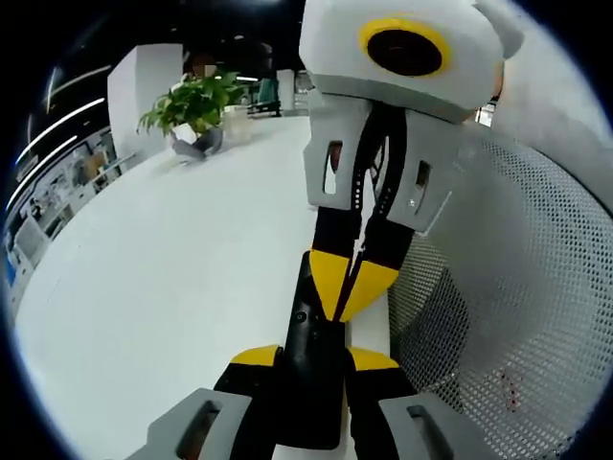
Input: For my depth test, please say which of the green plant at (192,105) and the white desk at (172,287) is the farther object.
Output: green plant
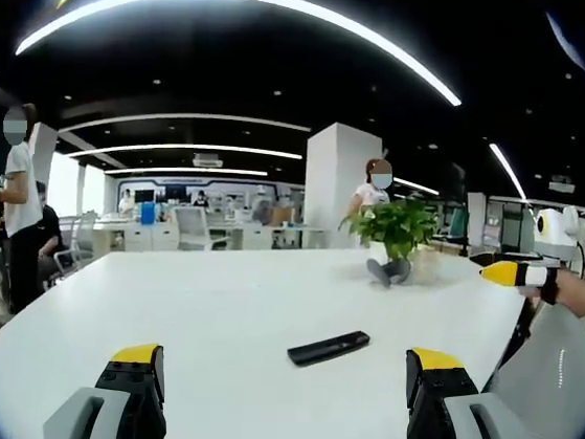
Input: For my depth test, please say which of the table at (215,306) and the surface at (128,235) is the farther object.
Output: surface at (128,235)
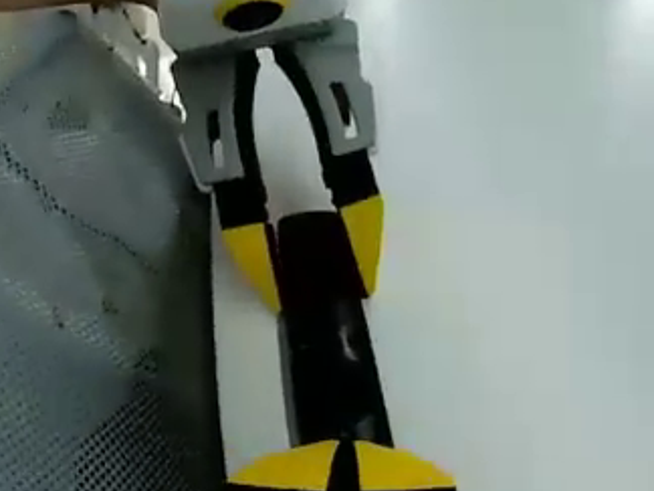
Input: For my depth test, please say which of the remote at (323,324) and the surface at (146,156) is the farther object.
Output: surface at (146,156)
